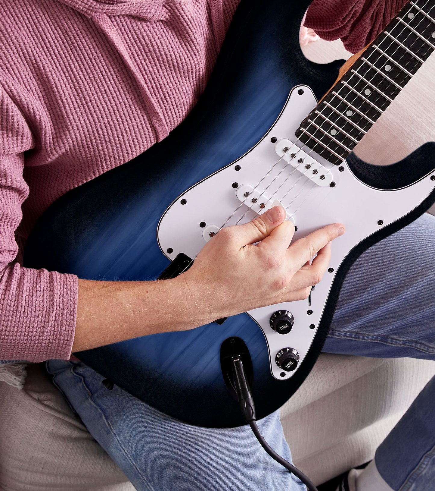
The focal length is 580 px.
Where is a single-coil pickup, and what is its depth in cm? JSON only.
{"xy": [303, 162], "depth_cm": 61.4}
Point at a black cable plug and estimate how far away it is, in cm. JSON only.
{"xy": [243, 391], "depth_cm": 62.6}
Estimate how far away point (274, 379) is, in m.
0.66
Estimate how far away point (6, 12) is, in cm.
51.3
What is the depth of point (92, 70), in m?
0.55
